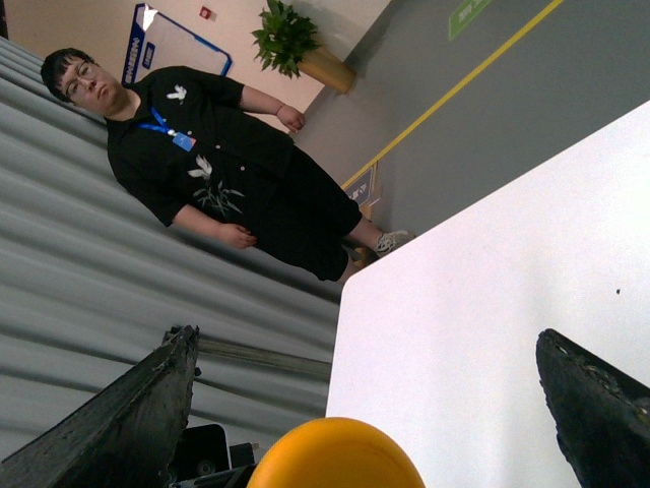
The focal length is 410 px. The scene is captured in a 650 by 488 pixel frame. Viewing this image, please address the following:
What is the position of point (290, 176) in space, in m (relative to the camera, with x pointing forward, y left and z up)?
(1.559, 0.134, 0.279)

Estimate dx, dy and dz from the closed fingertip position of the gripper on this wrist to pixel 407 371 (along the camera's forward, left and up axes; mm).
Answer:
(455, -105, -146)

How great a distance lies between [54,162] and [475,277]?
152.1 centimetres

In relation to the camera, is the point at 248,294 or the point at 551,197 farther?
the point at 248,294

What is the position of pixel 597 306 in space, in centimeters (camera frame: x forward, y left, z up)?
(36.6, -24.8, -5.3)

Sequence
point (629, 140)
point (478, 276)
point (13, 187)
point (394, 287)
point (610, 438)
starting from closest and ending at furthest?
point (610, 438), point (629, 140), point (478, 276), point (394, 287), point (13, 187)

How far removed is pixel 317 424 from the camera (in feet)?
0.311

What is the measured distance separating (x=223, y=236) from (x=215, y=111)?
1.454 feet

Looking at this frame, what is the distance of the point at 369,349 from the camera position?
25.95 inches

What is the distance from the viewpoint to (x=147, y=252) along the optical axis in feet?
5.199

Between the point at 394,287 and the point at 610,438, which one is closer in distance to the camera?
the point at 610,438

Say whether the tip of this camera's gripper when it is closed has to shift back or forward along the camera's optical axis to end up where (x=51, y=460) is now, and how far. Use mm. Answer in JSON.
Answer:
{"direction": "back", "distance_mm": 41}

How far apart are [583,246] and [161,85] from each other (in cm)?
137.8

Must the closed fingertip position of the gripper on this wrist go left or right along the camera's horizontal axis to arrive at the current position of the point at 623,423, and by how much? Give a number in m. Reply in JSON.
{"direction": "right", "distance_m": 0.046}

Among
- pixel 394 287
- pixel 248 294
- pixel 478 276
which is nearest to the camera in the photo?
pixel 478 276

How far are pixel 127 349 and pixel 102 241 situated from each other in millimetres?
422

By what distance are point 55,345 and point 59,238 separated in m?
0.384

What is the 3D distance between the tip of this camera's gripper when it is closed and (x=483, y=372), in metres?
0.401

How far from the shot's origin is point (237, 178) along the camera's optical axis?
1451 mm

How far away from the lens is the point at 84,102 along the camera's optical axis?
1296 millimetres

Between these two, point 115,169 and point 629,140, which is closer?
point 629,140

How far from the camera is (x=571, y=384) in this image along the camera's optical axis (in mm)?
85

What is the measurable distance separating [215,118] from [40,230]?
2.427 feet

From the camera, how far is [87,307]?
1.492 metres

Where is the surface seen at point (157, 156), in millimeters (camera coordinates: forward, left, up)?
(1363, 569, 315)

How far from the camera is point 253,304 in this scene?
174.8 cm

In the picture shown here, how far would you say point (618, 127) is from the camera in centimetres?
41.5
